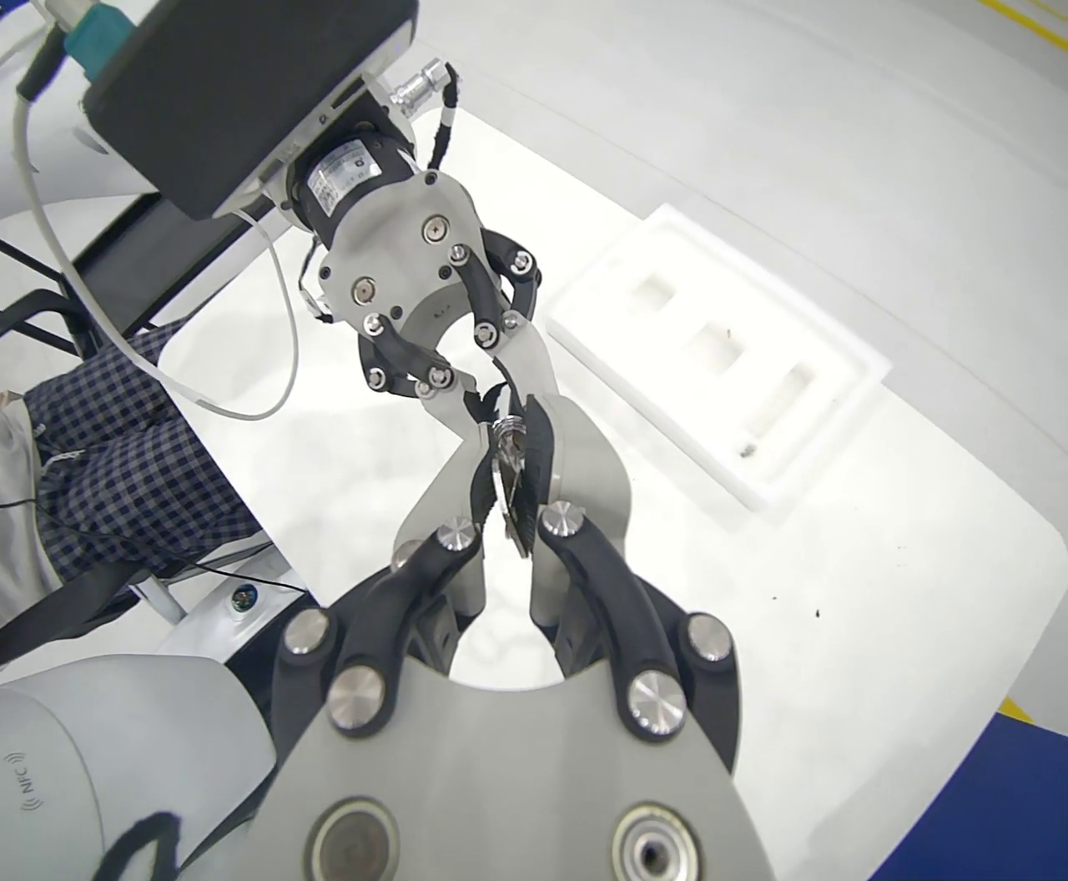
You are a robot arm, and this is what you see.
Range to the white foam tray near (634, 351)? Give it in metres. 0.43 m
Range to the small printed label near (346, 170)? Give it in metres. 0.16 m
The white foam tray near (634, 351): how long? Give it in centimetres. 31 cm
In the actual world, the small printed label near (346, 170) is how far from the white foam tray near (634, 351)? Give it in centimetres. 33 cm
